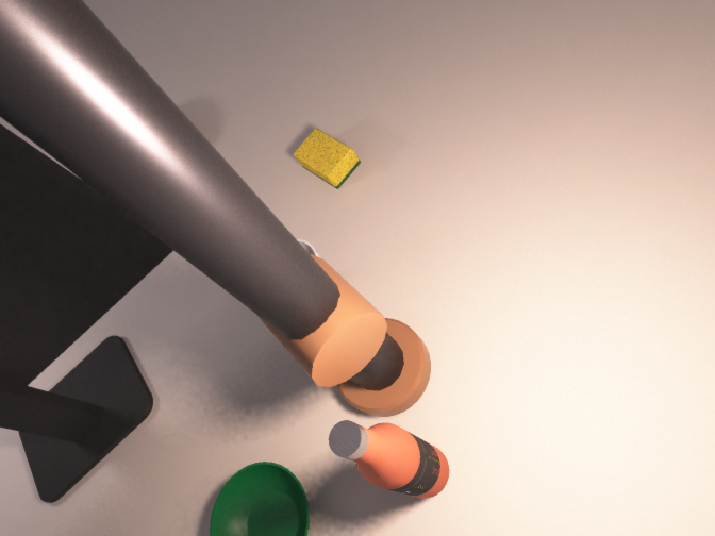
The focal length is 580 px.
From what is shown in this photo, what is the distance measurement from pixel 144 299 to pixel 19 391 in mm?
239

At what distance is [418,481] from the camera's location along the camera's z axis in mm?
583

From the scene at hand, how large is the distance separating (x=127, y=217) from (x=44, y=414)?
12.42 inches

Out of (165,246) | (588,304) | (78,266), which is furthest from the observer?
(165,246)

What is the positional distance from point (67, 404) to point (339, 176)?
514 mm

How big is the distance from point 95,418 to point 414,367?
50.6cm

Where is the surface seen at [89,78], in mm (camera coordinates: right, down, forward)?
(-129, -92, 284)

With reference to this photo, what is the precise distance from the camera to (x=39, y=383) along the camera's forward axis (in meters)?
0.979

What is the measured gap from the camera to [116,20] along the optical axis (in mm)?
1376

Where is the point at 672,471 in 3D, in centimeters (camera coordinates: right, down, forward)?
(31.9, 20.6, 58.1)

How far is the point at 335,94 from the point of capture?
99.4 centimetres

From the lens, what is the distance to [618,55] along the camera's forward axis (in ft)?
2.649

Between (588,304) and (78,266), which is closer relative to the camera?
(588,304)

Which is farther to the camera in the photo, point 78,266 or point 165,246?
point 165,246

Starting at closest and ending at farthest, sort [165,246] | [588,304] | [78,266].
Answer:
[588,304], [78,266], [165,246]

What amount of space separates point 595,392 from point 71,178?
2.058 feet

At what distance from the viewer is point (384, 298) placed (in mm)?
792

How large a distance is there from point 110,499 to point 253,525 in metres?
0.243

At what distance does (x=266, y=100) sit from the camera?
1055 millimetres

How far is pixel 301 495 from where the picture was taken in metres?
0.700

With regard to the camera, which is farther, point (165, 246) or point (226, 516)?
point (165, 246)

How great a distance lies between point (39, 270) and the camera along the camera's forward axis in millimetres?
703

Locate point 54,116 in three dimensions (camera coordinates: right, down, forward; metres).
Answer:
(-0.146, -0.073, 0.285)
